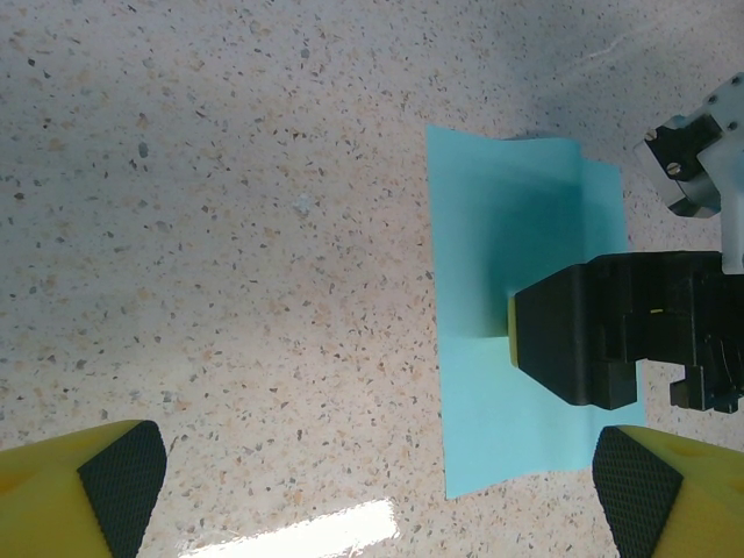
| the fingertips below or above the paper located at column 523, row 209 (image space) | Below |
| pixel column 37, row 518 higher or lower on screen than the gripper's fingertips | Lower |
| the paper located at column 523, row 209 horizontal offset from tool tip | Right: 9 centimeters |
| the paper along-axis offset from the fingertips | 19 centimeters |
